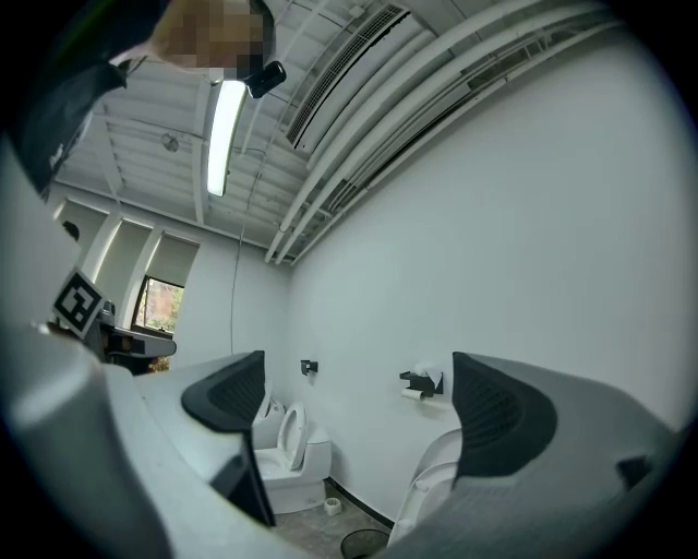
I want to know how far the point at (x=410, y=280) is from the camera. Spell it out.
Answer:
Eighty-six centimetres.
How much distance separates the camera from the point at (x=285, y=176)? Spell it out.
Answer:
One hundred sixty-two centimetres.
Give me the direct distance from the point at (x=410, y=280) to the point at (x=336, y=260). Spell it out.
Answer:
Ninety centimetres.
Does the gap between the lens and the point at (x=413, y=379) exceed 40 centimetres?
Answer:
Yep.
